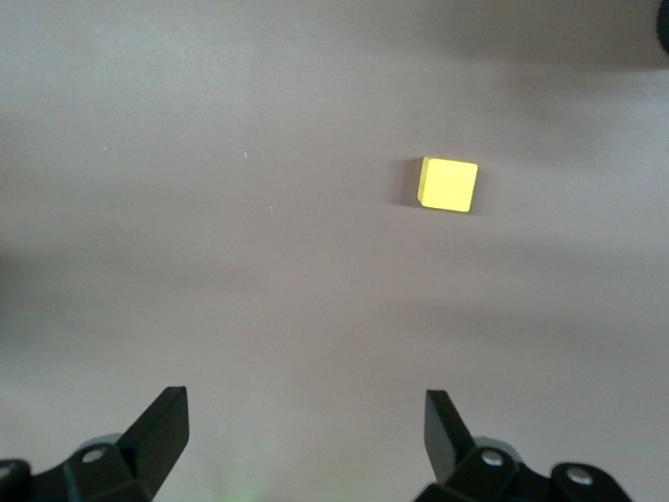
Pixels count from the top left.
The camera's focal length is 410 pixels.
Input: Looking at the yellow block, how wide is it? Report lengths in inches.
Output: 2.1 inches.
